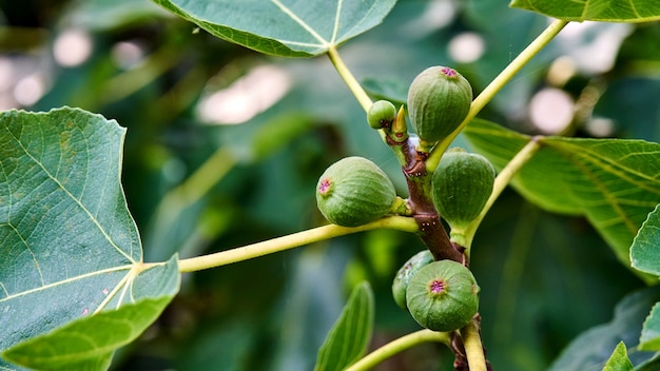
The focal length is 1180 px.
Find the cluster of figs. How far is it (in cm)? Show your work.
Location: (449, 197)
Opposite edges: (415, 77), (428, 328)
Size in pixels = sqrt((428 - 415)**2 + (328 - 77)**2) = 251 px
Real size ~ 10.0 cm
Depth = focal length * real size / size in pixels = 1180 * 10.0 / 251 = 47.0 cm
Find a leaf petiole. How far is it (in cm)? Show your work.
Location: (292, 243)
Opposite edges: (180, 265), (412, 218)
Size in pixels = sqrt((412 - 180)**2 + (265 - 218)**2) = 237 px
Real size ~ 9.5 cm
Depth = focal length * real size / size in pixels = 1180 * 9.5 / 237 = 47.3 cm
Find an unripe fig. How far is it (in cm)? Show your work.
Location: (462, 187)
Opposite edges: (452, 229), (469, 153)
Size in pixels = sqrt((469 - 452)**2 + (229 - 153)**2) = 78 px
Real size ~ 3.2 cm
Depth = focal length * real size / size in pixels = 1180 * 3.2 / 78 = 48.4 cm
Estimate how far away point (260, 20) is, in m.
0.578
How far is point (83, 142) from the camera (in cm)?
52.1
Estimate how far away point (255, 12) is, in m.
0.582
